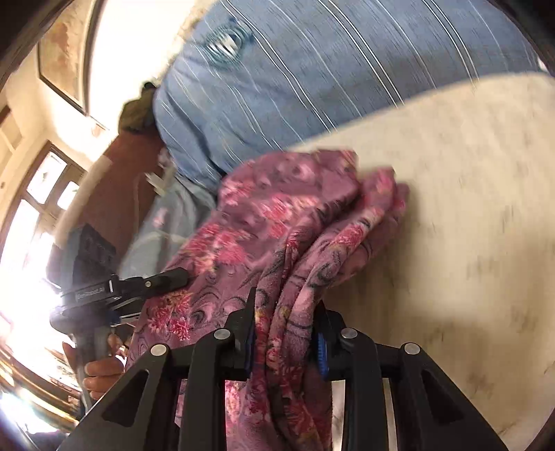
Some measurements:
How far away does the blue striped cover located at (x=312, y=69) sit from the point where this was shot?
About 27.9 centimetres.
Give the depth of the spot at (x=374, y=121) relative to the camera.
About 25.0 centimetres.
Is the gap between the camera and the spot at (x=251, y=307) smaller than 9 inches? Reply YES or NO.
YES.
